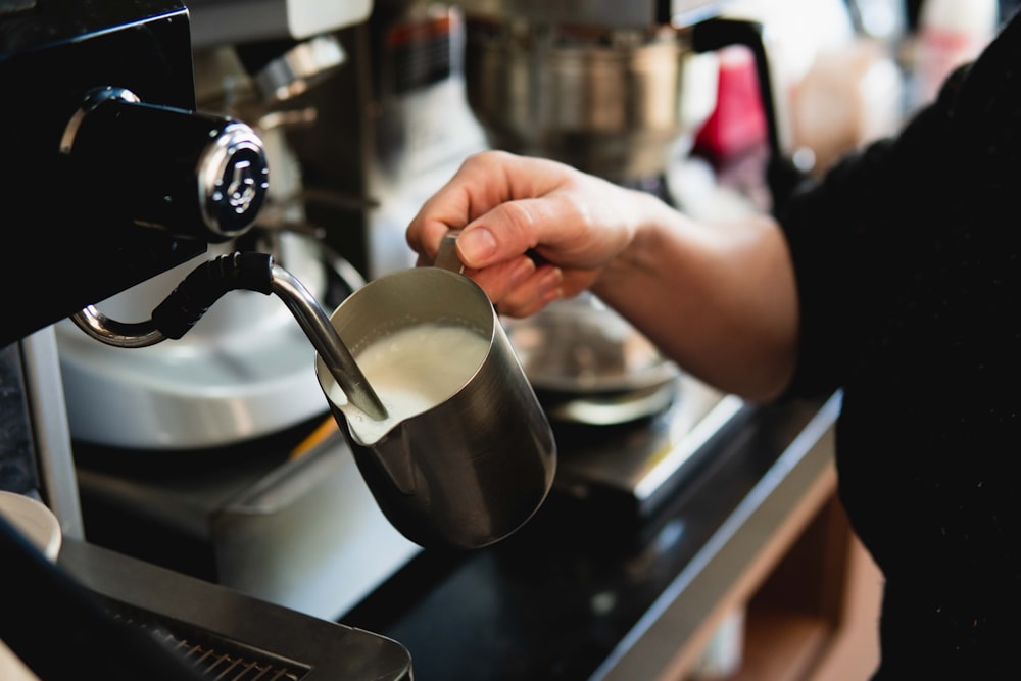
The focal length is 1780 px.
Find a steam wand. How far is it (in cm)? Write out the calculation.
Position in the image: (211, 292)
Edges: (80, 310), (343, 341)
Apparent span = sqrt((343 - 80)**2 + (341 - 310)**2) = 265 px
Real span ~ 10.8 cm
Distance from the camera = focal length * real span / apparent span = 1780 * 10.8 / 265 = 72.5 cm
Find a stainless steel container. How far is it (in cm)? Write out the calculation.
Position in the image: (587, 92)
Edges: (465, 76), (712, 108)
Apparent span = sqrt((712 - 465)**2 + (108 - 76)**2) = 249 px
Real span ~ 17.4 cm
Distance from the camera = focal length * real span / apparent span = 1780 * 17.4 / 249 = 124.4 cm
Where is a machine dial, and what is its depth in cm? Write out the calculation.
Position in the image: (166, 164)
Edges: (66, 130), (262, 199)
Apparent span = sqrt((262 - 66)**2 + (199 - 130)**2) = 208 px
Real span ~ 8.0 cm
Distance from the camera = focal length * real span / apparent span = 1780 * 8.0 / 208 = 68.5 cm
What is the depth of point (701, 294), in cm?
110.4
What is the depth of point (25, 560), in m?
0.615
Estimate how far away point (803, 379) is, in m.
1.161
